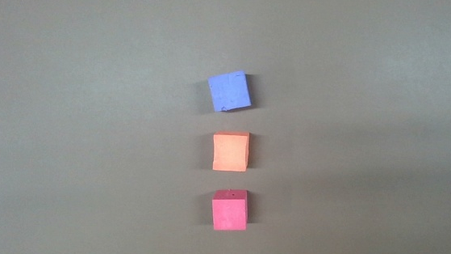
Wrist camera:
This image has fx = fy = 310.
In standard image coordinates, where y grows downward, which of the bluish-purple cube at (230, 92) or the small matte orange foam cube at (230, 145) has the larger y value?

the small matte orange foam cube

Treated as a south-up map, would the bluish-purple cube at (230, 92) lie to the south of the small matte orange foam cube at (230, 145)?

yes

